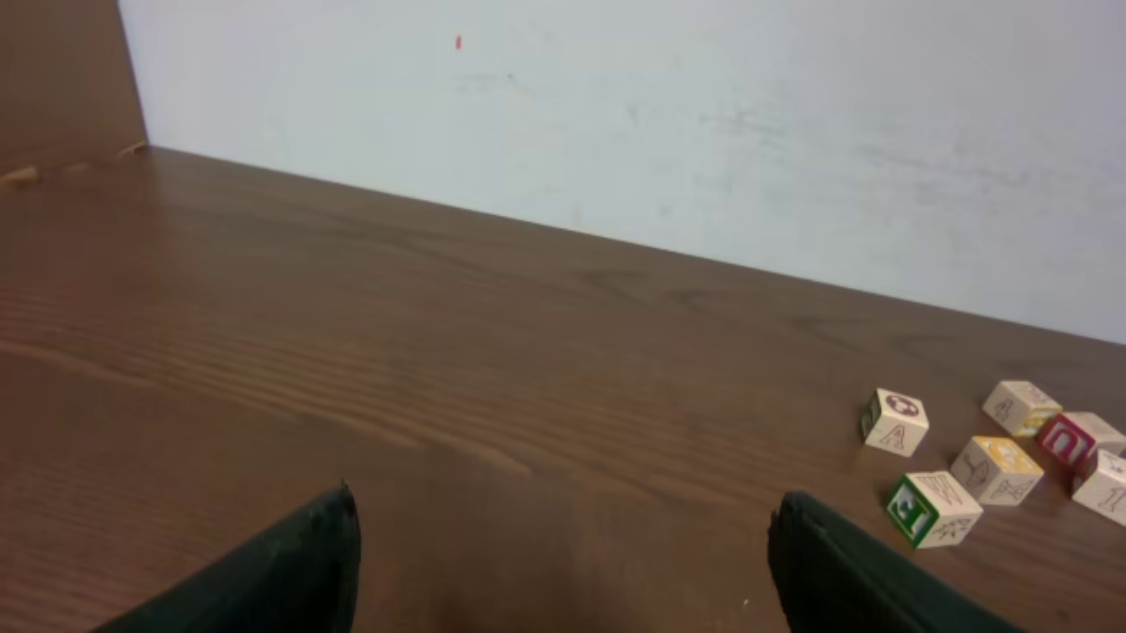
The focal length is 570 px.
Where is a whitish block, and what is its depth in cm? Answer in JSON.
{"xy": [892, 419], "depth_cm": 37.2}
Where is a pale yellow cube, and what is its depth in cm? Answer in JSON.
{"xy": [1096, 468], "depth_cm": 36.0}
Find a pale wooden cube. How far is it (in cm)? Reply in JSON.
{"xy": [994, 468], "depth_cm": 34.6}
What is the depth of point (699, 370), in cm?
43.6
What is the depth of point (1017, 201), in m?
0.537
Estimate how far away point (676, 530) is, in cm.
30.5
